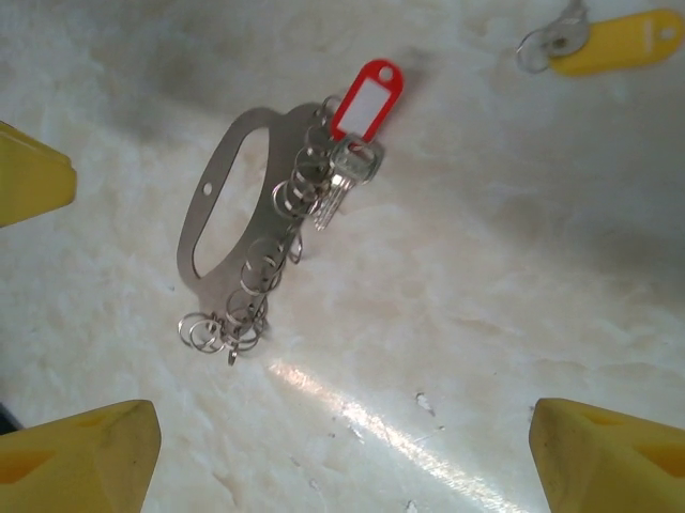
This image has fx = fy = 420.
If I'm facing the camera, should I look to my left or right of the red tag at (365, 102) to find the yellow tag at (614, 41)?
Answer: Left.
If you're looking at the red tag at (365, 102) in the image and want to look at the yellow tag at (614, 41) next, which way do you shift your gaze, left or right?
Answer: Right.
